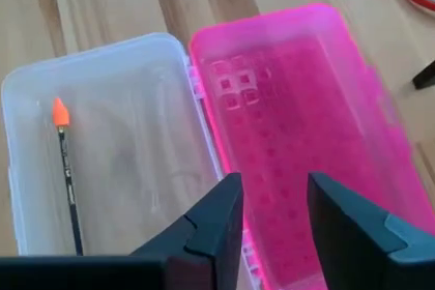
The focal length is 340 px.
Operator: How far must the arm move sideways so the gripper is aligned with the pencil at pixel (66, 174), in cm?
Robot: 14.8cm left.
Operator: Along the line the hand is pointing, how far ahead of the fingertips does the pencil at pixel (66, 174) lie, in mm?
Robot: 131mm.
